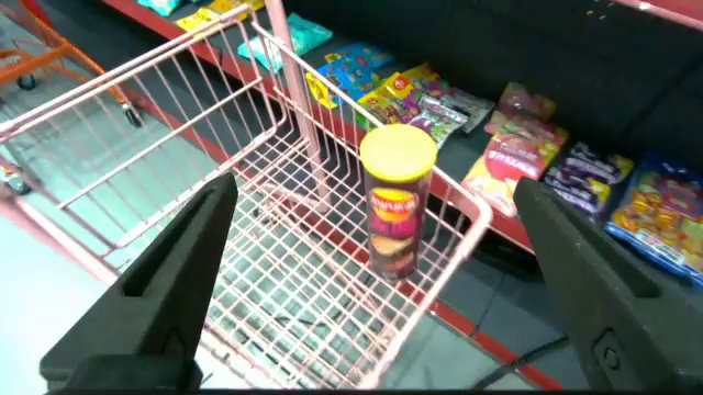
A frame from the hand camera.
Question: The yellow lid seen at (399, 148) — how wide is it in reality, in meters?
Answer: 0.068 meters

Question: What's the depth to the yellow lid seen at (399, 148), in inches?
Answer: 12.9 inches

